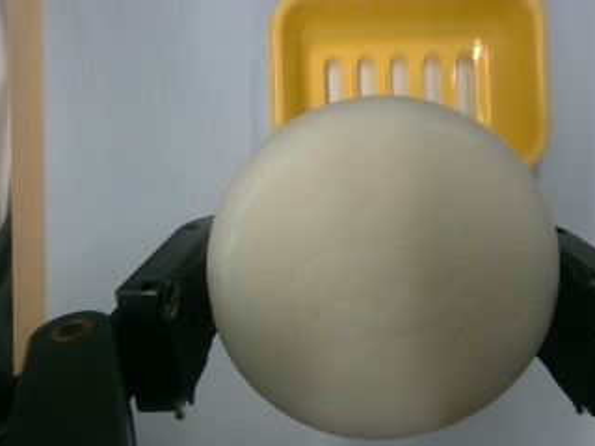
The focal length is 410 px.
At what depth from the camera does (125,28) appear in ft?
0.754

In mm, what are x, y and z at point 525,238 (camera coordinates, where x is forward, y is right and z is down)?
(68, 40, 3)

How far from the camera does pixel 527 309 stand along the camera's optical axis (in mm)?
69

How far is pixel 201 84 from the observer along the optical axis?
0.745ft

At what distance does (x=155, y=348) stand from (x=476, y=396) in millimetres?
57

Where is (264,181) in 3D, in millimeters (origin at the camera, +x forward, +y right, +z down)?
(70, -5, -7)

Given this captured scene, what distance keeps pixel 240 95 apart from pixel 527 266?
189mm

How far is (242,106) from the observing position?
226 millimetres

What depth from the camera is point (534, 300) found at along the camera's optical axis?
7.0cm

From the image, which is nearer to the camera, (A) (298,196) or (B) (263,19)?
(A) (298,196)

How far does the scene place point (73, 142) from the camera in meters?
0.233

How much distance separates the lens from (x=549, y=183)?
21.3cm

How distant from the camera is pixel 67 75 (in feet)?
0.764

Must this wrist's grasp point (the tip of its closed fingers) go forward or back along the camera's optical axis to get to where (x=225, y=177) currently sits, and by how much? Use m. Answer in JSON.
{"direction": "forward", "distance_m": 0.116}

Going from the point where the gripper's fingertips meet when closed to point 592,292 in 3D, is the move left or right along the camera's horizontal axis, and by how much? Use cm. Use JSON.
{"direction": "right", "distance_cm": 3.4}

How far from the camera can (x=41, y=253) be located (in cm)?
25.3

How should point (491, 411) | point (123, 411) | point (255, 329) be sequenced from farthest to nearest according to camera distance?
1. point (491, 411)
2. point (255, 329)
3. point (123, 411)

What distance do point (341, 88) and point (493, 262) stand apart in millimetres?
162

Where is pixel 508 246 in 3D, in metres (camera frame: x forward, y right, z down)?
(0.067, 0.037, 0.004)

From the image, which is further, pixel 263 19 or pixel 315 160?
pixel 263 19

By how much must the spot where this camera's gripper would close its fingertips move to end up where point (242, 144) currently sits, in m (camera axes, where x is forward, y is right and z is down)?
(0.115, -0.047, -0.050)

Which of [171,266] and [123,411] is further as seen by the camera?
[171,266]

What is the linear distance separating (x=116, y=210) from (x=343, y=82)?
14.3cm

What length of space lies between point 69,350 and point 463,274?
0.063 metres

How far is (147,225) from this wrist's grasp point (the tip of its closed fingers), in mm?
156

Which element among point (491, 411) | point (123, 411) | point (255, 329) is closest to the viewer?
point (123, 411)
